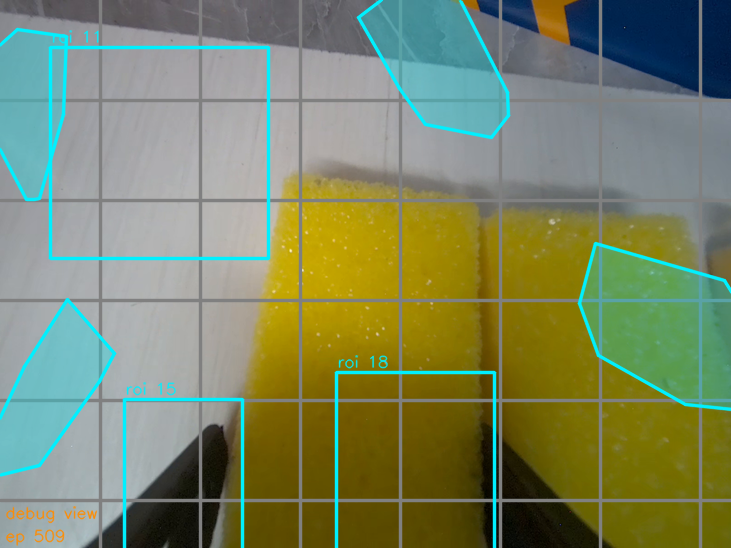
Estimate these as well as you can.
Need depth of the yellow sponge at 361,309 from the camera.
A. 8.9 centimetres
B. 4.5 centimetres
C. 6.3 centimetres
A
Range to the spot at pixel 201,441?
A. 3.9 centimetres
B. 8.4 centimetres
B
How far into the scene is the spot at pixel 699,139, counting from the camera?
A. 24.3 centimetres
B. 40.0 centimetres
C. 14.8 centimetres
C
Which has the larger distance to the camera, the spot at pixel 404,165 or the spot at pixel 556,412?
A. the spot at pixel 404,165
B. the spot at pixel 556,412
A
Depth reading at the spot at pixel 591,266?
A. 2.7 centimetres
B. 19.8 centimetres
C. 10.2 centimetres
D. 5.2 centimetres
C
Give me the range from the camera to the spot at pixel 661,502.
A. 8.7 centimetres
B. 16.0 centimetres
A
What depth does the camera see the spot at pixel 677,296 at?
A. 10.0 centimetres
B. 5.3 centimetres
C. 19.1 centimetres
A
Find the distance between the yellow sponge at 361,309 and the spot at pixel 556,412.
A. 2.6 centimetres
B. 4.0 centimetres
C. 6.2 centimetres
C
